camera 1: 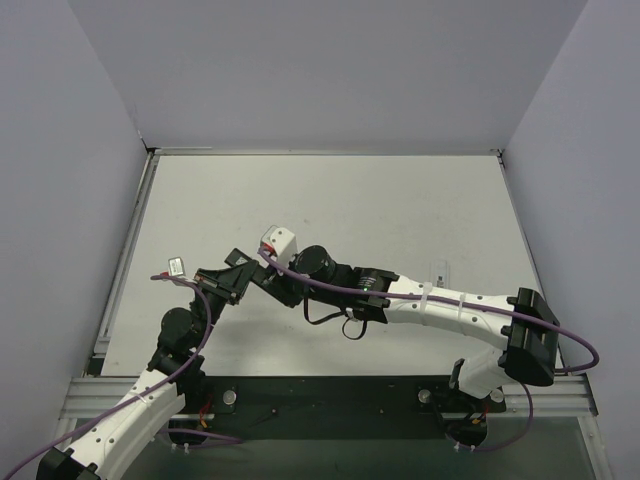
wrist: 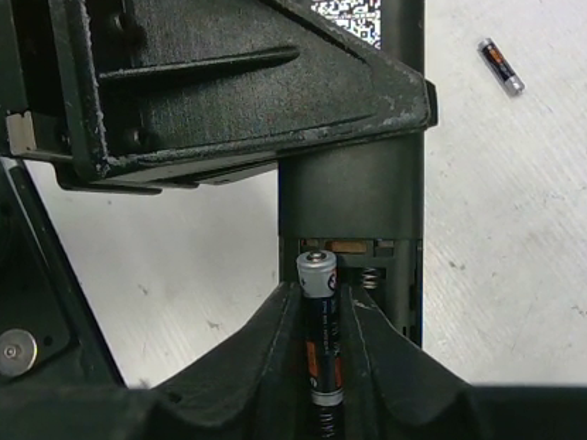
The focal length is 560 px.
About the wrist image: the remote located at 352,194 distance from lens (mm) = 144
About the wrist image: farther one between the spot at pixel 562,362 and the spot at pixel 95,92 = spot at pixel 562,362
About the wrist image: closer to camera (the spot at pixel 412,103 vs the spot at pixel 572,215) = spot at pixel 412,103
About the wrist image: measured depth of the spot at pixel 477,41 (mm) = 375
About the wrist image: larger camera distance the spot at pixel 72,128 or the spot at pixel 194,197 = spot at pixel 194,197
